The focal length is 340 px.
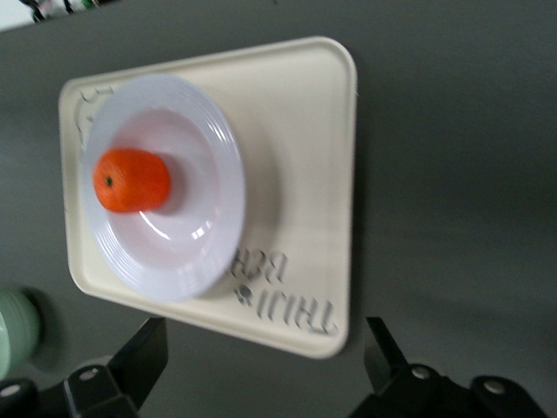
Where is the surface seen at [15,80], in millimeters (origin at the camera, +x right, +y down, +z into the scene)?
(-389, -190, 488)

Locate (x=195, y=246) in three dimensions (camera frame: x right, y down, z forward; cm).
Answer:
(-9.1, 3.9, 35.9)

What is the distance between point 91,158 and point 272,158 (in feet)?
0.836

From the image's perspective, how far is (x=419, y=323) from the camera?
26.4 centimetres

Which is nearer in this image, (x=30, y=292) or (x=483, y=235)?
(x=483, y=235)

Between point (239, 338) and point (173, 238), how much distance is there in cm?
12.9

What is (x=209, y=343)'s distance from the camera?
0.365 metres

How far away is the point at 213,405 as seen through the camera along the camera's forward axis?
14.62 inches

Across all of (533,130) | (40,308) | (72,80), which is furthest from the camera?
(40,308)

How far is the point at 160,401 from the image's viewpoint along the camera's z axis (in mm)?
411

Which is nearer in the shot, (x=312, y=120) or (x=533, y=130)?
(x=533, y=130)

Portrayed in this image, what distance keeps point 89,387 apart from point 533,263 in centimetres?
26.2

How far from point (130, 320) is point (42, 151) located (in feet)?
0.891

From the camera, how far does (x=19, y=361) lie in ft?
1.576

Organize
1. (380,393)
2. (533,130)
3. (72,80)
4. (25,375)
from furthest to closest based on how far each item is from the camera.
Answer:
(25,375)
(72,80)
(533,130)
(380,393)

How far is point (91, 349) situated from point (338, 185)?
16.63 inches

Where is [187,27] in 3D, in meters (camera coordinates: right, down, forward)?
(-0.095, -0.186, 0.340)

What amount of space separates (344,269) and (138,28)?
0.340m

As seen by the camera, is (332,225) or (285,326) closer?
(332,225)

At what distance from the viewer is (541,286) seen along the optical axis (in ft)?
0.740

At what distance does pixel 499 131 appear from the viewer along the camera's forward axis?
0.228 m

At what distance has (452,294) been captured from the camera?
0.824 feet

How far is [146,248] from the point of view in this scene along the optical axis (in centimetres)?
39.3
